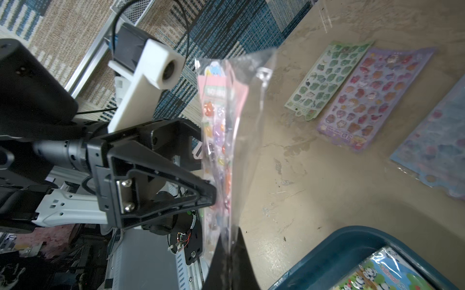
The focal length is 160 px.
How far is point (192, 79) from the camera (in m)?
0.588
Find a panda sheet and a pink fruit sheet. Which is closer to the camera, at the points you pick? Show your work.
Panda sheet: at (385, 272), depth ≈ 19.9 cm
Pink fruit sheet: at (383, 76), depth ≈ 31.0 cm
Depths: 19.9 < 31.0
Closer: panda sheet
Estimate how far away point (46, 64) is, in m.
0.431
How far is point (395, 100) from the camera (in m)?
0.281
